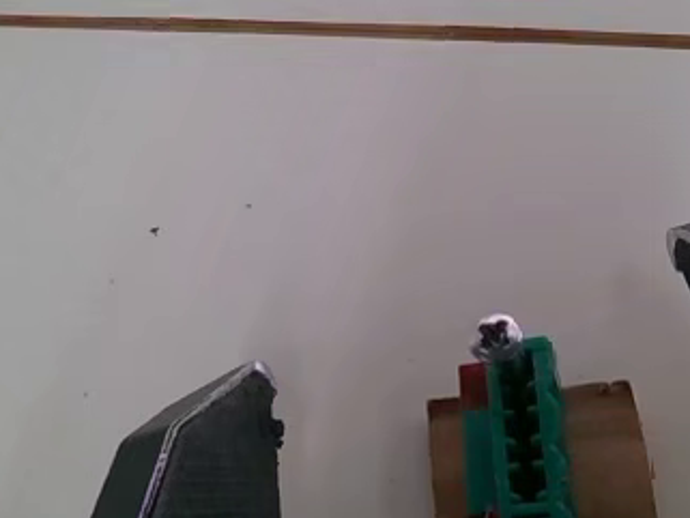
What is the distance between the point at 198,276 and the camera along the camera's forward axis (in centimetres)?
13.8

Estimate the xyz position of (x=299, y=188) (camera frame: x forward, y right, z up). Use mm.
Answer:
(143, -7, 12)

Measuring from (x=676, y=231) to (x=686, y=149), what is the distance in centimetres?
3.4

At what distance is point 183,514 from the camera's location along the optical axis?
7.5 cm

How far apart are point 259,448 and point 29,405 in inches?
2.11

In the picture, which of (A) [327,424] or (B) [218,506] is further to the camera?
(A) [327,424]

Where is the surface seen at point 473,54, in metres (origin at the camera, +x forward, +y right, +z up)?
(0.150, 0.023, 0.036)

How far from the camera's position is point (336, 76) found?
155mm

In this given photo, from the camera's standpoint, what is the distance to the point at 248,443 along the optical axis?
95mm

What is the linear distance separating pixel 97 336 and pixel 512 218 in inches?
2.71

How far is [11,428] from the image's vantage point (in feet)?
0.432

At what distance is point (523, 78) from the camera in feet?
0.472

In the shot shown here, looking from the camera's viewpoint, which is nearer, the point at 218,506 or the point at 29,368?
the point at 218,506

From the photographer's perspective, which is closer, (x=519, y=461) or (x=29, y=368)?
(x=519, y=461)

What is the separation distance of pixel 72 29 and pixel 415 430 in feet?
0.391

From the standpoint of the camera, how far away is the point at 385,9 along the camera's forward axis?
16.2 centimetres

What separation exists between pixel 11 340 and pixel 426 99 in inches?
3.18

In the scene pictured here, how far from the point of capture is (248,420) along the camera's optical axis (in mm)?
98

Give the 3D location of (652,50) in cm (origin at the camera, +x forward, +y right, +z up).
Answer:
(13.9, 5.1, 3.5)

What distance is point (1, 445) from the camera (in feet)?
0.428
